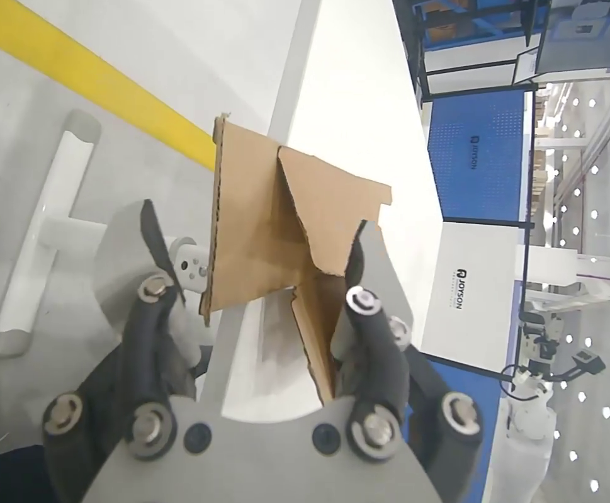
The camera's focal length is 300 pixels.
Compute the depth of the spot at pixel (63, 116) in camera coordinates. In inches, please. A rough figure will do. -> Its depth is about 20in.
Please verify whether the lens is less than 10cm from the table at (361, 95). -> Nope.
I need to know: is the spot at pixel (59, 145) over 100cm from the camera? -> Nope.
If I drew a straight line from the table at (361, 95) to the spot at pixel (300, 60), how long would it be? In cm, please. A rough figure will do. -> About 10cm.
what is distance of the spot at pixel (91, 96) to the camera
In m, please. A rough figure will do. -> I'd say 0.55m.
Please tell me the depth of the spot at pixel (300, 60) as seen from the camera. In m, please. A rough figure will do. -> About 0.17m from the camera.
